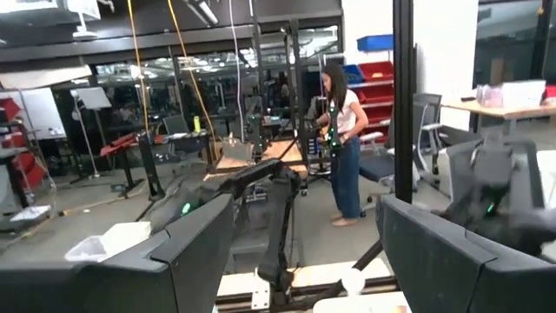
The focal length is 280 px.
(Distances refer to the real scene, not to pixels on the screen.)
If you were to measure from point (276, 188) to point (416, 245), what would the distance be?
731 mm

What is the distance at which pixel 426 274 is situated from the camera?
76 millimetres

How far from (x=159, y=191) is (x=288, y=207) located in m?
3.85

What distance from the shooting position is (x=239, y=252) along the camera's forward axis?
2331 millimetres

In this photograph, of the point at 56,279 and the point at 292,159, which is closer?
the point at 56,279

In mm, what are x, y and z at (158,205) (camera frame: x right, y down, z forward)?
(-1659, 627, 3813)

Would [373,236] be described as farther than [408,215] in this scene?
Yes

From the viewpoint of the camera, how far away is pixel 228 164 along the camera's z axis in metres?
2.42

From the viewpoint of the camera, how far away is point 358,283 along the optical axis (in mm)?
737

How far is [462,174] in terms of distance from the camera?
1253 mm

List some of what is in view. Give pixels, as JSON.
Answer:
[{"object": "person", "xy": [341, 130]}]

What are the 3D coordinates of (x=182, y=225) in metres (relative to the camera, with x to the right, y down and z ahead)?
(-0.026, 0.018, 0.075)

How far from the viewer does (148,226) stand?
9.478ft

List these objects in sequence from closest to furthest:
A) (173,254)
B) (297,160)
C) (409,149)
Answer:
(173,254) → (409,149) → (297,160)

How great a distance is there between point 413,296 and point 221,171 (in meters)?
2.26

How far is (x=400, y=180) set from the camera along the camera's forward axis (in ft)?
2.38

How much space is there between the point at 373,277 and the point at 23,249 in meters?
3.81

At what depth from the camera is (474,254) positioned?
0.06 m
